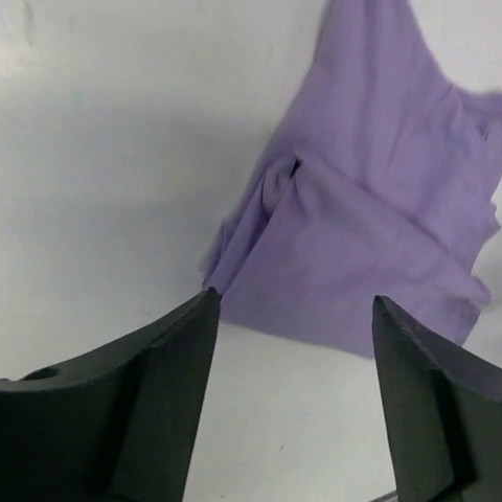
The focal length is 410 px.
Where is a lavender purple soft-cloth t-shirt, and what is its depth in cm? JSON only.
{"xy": [365, 204], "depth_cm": 25.2}
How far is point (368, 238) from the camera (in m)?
0.261
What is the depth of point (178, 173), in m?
0.230
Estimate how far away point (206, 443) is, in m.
0.299
